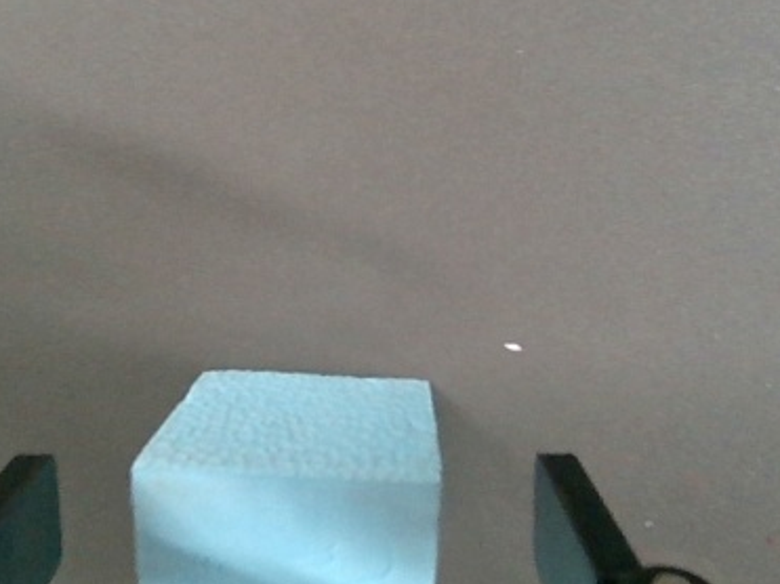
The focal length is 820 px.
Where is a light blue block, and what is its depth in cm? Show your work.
Position in the image: (282, 488)
Endpoints: (137, 534), (436, 534)
Size in pixels = 436 - 137 = 299 px
Physical size ≈ 5.7 cm
Distance from the camera = focal length · physical size / size in pixels = 820 · 5.7 / 299 = 15.6 cm
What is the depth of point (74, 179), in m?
0.209
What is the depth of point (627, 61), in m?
0.197
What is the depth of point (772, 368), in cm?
20.5
